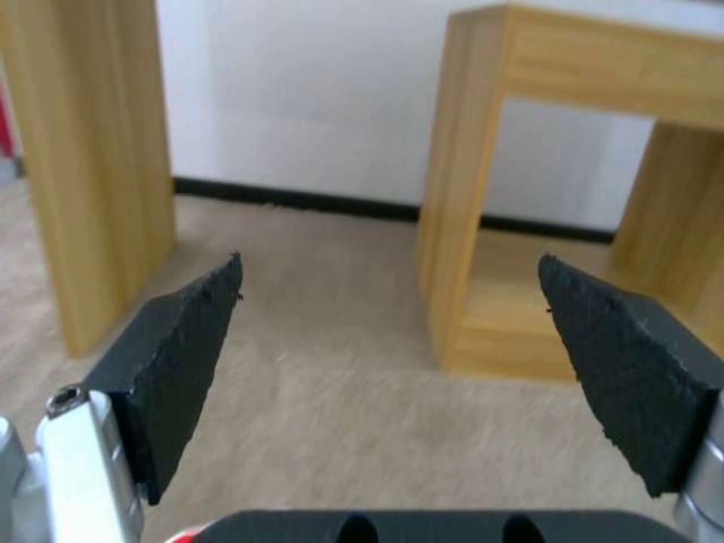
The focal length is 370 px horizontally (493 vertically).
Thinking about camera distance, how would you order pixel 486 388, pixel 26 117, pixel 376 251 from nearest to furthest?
pixel 26 117 → pixel 486 388 → pixel 376 251

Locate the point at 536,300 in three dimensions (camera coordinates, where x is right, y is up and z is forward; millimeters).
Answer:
(366, -46, 747)

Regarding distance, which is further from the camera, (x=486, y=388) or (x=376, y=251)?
(x=376, y=251)

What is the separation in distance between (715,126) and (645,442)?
715 millimetres

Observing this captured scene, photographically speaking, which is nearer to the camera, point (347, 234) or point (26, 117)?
point (26, 117)

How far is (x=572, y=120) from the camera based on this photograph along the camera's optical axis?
1.12 meters

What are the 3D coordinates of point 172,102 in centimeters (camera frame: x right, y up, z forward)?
(-58.0, 38.7, 109.3)

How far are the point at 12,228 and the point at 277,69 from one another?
747 mm

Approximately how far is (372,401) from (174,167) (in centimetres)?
92.0

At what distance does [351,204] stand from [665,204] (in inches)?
33.00

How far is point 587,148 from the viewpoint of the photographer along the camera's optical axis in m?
1.15

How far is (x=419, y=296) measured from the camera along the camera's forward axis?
88.9 cm

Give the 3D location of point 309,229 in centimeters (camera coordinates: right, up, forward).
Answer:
(-15.9, 9.5, 109.7)

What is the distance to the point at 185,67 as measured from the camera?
1065 mm

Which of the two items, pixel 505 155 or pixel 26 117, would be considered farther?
pixel 505 155

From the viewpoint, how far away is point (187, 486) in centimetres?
47.5

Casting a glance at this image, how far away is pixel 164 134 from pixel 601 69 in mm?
893

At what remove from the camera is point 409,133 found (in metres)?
1.14

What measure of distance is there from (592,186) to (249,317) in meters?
1.13

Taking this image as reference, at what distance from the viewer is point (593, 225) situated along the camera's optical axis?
1.23m

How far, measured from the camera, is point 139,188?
2.514 ft

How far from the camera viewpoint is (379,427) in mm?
582

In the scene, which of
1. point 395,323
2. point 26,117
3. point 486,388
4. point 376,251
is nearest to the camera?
point 26,117
